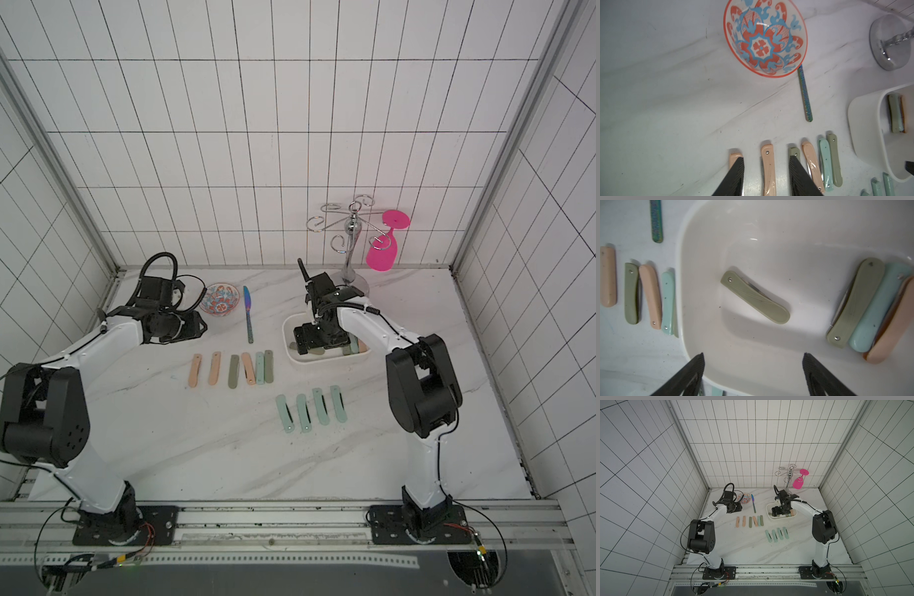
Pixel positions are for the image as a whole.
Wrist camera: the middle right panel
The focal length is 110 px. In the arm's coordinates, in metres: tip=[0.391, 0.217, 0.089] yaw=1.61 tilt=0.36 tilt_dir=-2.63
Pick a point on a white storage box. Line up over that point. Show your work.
White storage box: at (681, 284)
Where the gripper would land: (761, 327)
Error right in the picture ≈ -0.068 m
Error up in the picture ≈ 0.060 m
Picture right, in the arm's axes = (cos(yaw), sin(yaw)) = (cos(1.61), sin(1.61)) = (-0.039, 0.999)
Picture up, in the arm's axes = (-sin(yaw), cos(yaw)) = (-0.999, -0.039)
Move = error right × picture right + error up × picture up = -0.068 × (-0.039, 0.999) + 0.060 × (-0.999, -0.039) = (-0.057, -0.070) m
New position = tip + move = (0.391, 0.217) + (-0.057, -0.070) = (0.334, 0.147) m
Distance to move = √((-0.057)² + (-0.070)²) = 0.090 m
Already lined up (within 0.02 m)? 0.090 ≥ 0.02, so no
